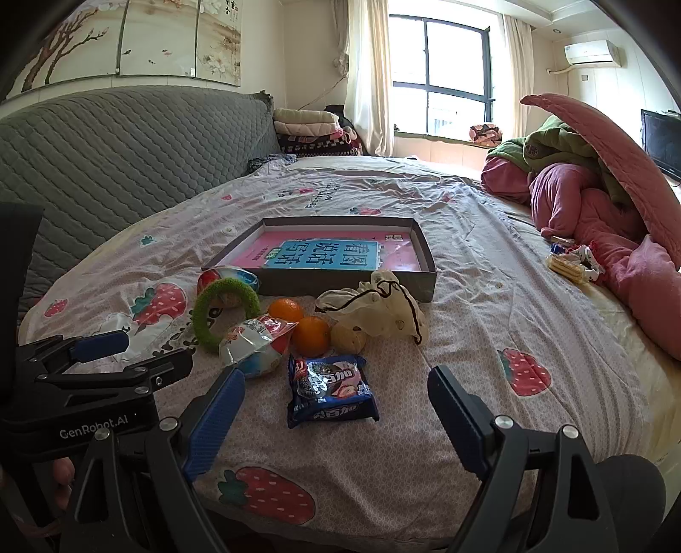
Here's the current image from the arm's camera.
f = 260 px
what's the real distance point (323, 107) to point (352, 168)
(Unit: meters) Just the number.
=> 1.864
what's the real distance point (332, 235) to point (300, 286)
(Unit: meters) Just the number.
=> 0.198
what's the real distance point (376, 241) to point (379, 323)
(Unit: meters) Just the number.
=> 0.256
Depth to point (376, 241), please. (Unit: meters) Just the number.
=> 0.437
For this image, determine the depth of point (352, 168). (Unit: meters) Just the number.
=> 1.114
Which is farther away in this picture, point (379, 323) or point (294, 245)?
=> point (294, 245)
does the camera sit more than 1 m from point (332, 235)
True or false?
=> False
